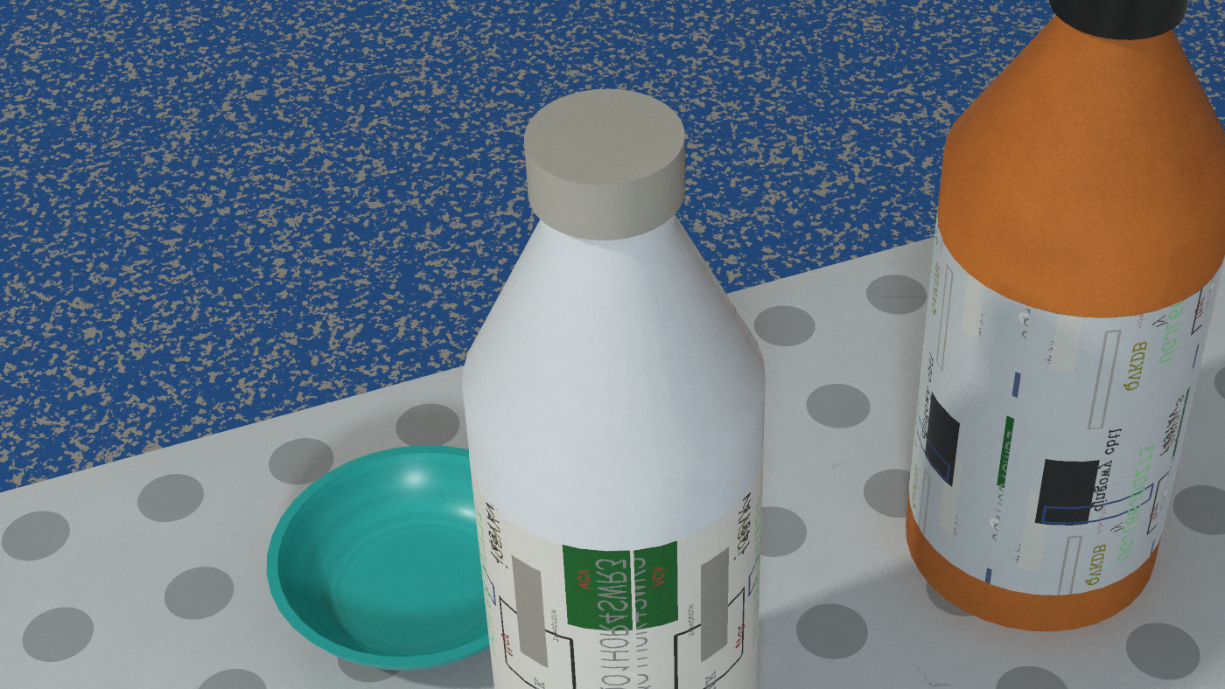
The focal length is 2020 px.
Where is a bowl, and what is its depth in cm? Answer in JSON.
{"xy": [385, 560], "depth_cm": 56.2}
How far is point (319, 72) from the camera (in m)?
2.27
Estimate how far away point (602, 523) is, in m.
0.40
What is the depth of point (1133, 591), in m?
0.55
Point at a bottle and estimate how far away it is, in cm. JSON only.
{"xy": [615, 424], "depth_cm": 39.1}
